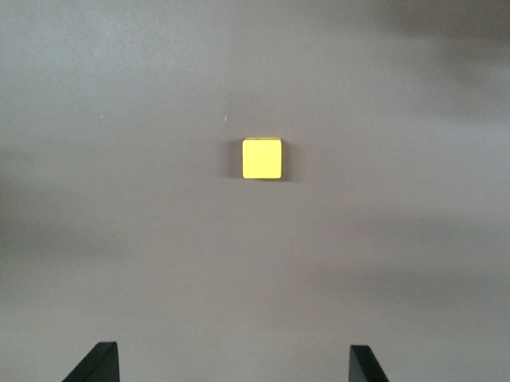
the yellow block at pixel column 261, row 158 from gripper fingertips: 0.346 meters.
